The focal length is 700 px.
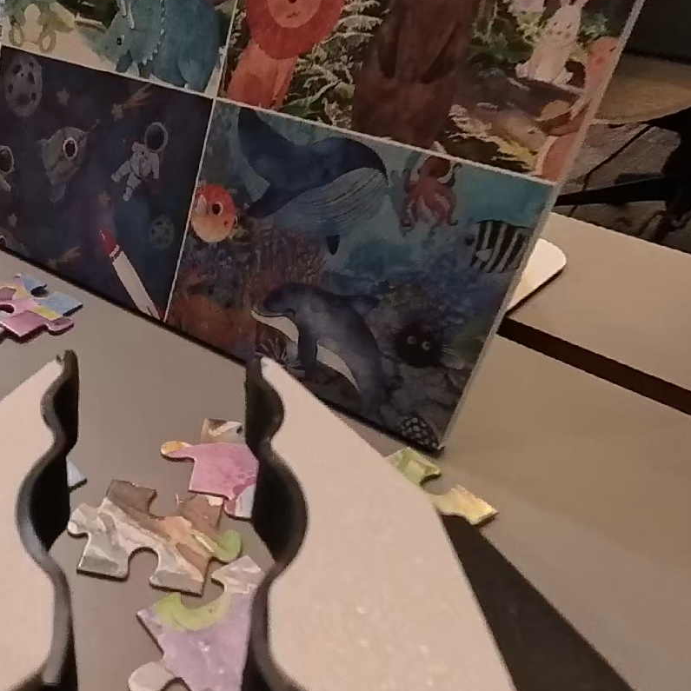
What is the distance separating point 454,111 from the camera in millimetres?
289

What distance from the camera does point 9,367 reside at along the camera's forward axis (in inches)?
12.26

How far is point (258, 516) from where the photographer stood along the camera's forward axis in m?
0.108

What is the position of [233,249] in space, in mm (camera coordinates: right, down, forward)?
(-57, -44, 336)

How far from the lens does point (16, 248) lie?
395 millimetres

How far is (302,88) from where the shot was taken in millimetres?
312

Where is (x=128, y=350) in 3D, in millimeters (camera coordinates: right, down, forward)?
(-110, 4, 336)

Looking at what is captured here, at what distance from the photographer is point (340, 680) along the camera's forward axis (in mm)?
69

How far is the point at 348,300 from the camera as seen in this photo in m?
0.316

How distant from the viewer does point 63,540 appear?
23.3 centimetres

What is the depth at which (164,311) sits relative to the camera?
0.357 meters

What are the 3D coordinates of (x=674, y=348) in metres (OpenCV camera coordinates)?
(0.157, 0.007, 0.416)
